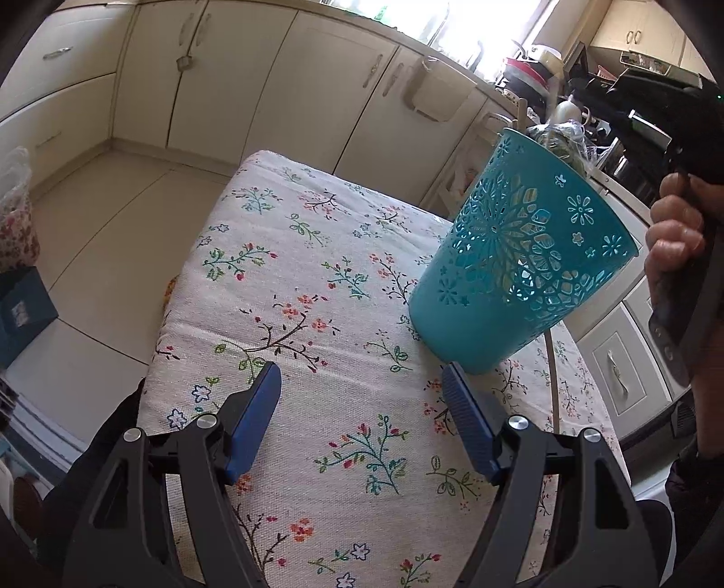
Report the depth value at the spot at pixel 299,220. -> Maybe 23.9cm.
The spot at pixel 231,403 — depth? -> Roughly 8.3cm from the viewpoint.
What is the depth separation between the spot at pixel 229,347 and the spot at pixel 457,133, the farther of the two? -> Something like 73.6cm.
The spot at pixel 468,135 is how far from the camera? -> Looks like 87.3cm.
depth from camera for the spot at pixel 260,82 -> That's 72.6cm.
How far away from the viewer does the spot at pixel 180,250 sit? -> Looks like 67.1cm.
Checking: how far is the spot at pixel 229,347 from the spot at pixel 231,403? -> Looks like 5.6cm.
